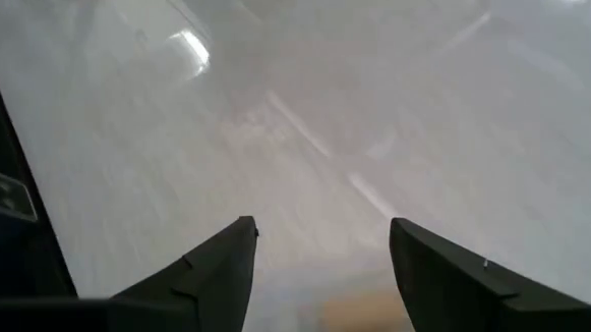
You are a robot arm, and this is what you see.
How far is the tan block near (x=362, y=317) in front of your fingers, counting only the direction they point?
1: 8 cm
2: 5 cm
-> 1
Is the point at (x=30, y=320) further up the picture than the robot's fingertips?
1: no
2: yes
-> 1
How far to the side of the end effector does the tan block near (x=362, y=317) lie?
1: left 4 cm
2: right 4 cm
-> 2
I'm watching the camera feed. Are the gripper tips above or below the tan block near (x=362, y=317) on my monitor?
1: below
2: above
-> 2
